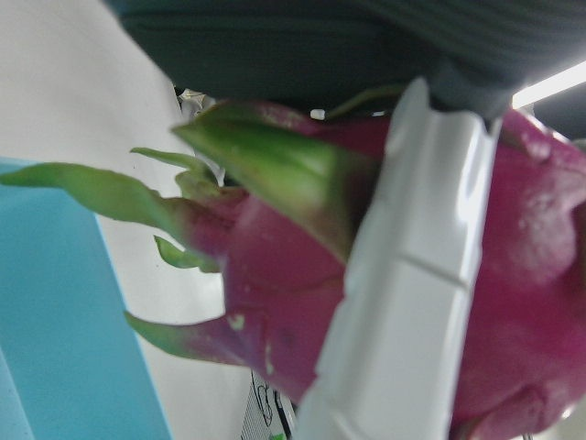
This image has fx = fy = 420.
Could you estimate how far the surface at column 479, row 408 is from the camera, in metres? about 0.089 m
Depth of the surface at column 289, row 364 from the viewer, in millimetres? about 107 mm
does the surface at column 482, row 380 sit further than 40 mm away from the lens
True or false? true
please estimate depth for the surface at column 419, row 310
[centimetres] about 6.8 cm
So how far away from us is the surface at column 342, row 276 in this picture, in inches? about 3.9 in
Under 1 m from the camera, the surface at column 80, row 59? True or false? true
